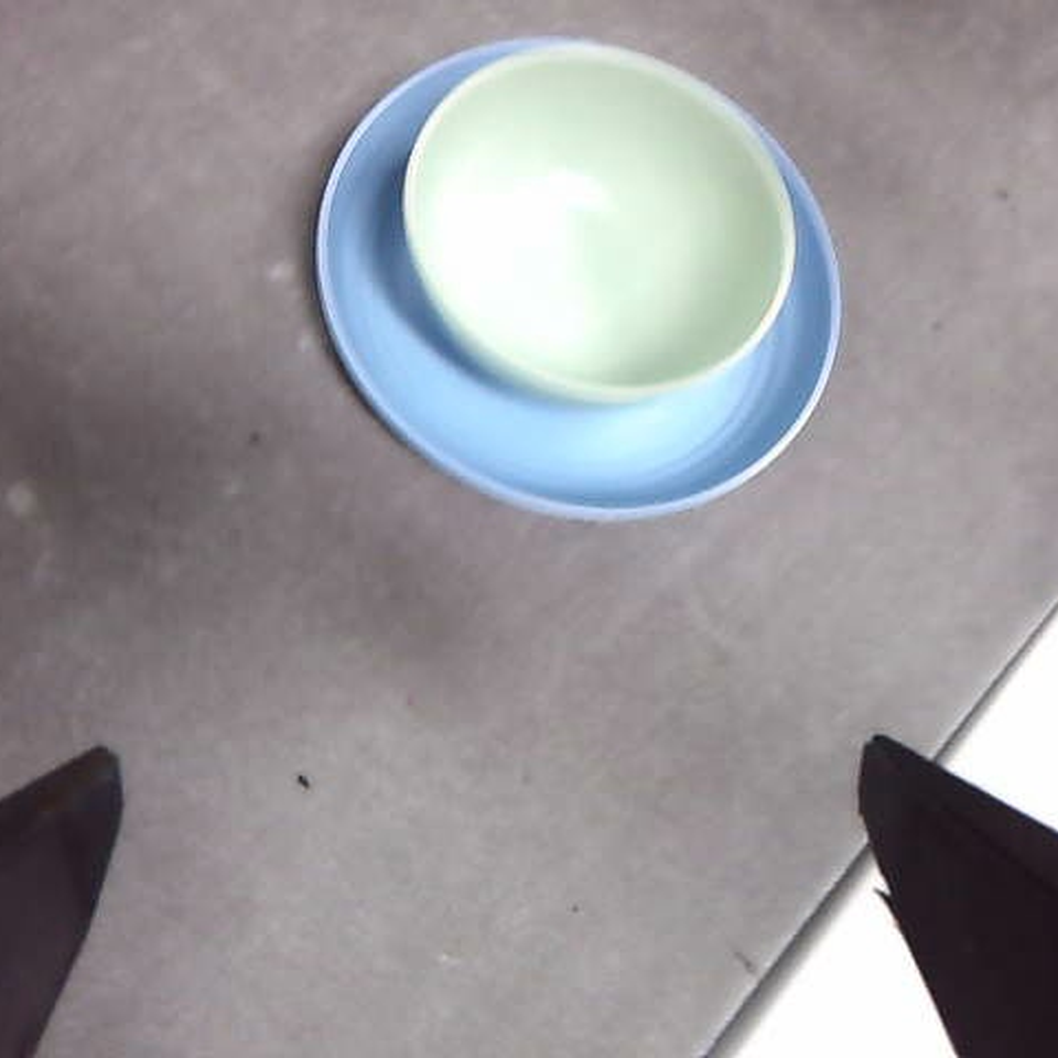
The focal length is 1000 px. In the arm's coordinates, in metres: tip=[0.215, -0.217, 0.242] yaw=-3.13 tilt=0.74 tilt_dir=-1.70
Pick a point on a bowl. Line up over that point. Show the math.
Bowl: pixel (602, 241)
Going straight down, the gripper lands at: (417, 866)
Offset right in the image ~ 0.068 m
Offset up in the image ~ 0.237 m
Image right, in the arm's axes = (cos(yaw), sin(yaw)) = (cos(-3.13), sin(-3.13)) = (-1.000, -0.012)
Image up, in the arm's axes = (-sin(yaw), cos(yaw)) = (0.012, -1.000)
Move = offset right * image right + offset up * image up = 0.068 * (-1.000, -0.012) + 0.237 * (0.012, -1.000) = (-0.065, -0.238) m
New position = tip + move = (0.215, -0.217) + (-0.065, -0.238) = (0.150, -0.455) m
Distance to move = sqrt((-0.065)**2 + (-0.238)**2) = 0.247 m
Lined up before the move (within 0.02 m)? 0.247 >= 0.02, so no
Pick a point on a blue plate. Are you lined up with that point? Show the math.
Blue plate: pixel (666, 452)
Going straight down, the gripper lands at: (417, 866)
Offset right in the image ~ 0.091 m
Offset up in the image ~ 0.148 m
Image right, in the arm's axes = (cos(yaw), sin(yaw)) = (cos(-3.13), sin(-3.13)) = (-1.000, -0.012)
Image up, in the arm's axes = (-sin(yaw), cos(yaw)) = (0.012, -1.000)
Move = offset right * image right + offset up * image up = 0.091 * (-1.000, -0.012) + 0.148 * (0.012, -1.000) = (-0.089, -0.149) m
New position = tip + move = (0.215, -0.217) + (-0.089, -0.149) = (0.126, -0.366) m
Distance to move = sqrt((-0.089)**2 + (-0.149)**2) = 0.174 m
Lined up (within 0.02 m)? 0.174 >= 0.02, so no
